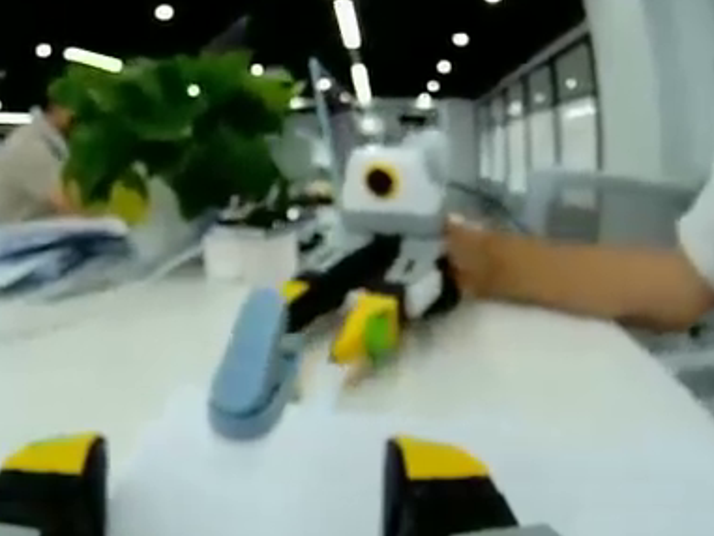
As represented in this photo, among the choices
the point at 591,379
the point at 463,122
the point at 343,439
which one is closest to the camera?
the point at 343,439

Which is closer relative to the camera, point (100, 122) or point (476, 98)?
point (100, 122)

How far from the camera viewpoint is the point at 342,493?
0.437 ft

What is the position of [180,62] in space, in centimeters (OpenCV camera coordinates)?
(-19.1, -23.9, 38.4)

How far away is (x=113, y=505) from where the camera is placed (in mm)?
105

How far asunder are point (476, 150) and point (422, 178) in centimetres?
659.6

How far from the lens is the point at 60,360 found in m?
0.198

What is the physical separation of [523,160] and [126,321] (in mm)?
5731

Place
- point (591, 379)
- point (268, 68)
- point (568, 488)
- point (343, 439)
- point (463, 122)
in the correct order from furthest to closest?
point (463, 122) → point (268, 68) → point (591, 379) → point (343, 439) → point (568, 488)

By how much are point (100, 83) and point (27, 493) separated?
390 millimetres

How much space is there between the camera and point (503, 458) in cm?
15.4

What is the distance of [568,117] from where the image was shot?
3.838 metres

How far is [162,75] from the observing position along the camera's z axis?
1.220 feet

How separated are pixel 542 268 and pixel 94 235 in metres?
0.527

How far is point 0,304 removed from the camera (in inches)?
10.50

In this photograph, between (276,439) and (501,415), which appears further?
(501,415)

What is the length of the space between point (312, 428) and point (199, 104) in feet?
1.184

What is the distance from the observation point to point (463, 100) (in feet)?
20.005

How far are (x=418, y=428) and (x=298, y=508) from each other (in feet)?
0.238

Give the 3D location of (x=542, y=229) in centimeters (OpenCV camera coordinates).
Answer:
(32.3, -6.1, 63.4)

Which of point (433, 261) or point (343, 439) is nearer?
point (343, 439)

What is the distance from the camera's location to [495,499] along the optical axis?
0.263ft

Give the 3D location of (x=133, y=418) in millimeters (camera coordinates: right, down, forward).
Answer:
(-102, 74, 160)
